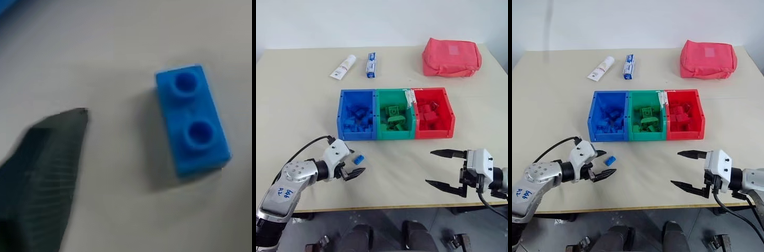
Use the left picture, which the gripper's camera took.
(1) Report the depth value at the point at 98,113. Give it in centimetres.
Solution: I'd say 11.2 cm.
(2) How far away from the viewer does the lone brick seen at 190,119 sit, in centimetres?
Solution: Around 9.7 cm.
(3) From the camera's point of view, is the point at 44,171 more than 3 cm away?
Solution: Yes.
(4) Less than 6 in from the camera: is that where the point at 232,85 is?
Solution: Yes.
